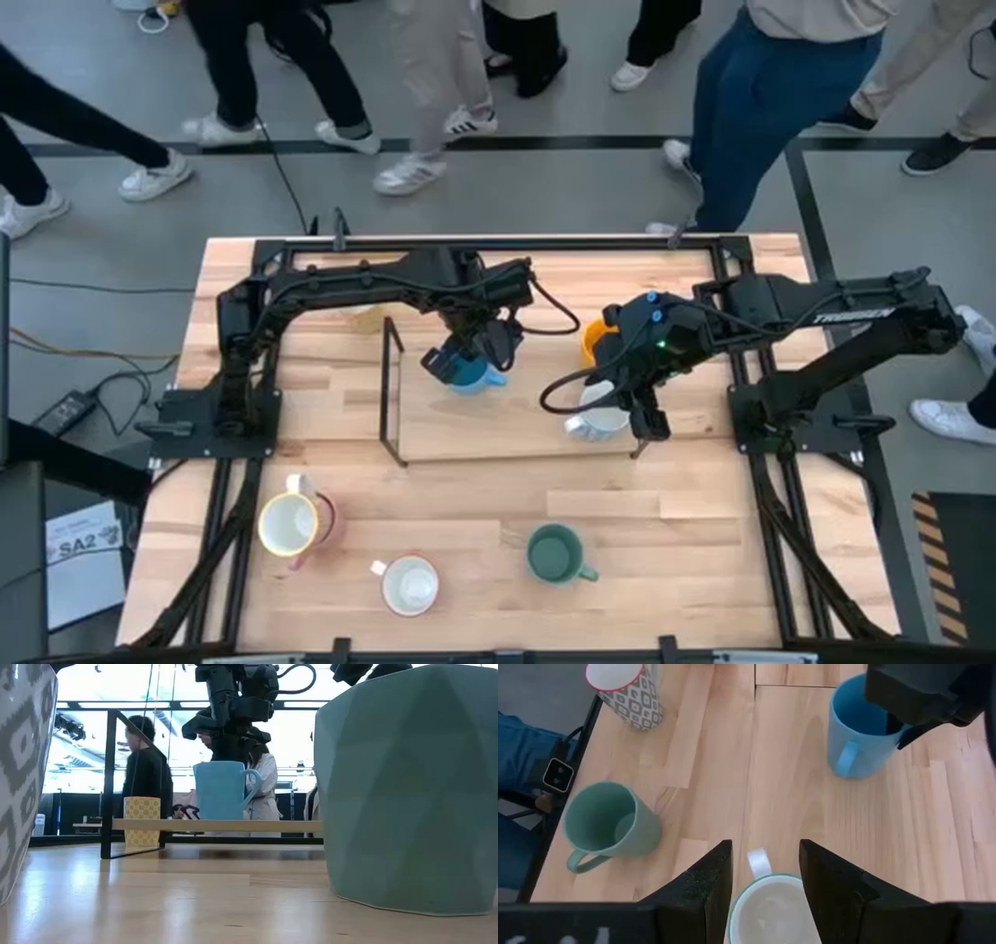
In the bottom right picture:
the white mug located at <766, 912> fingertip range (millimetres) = 121
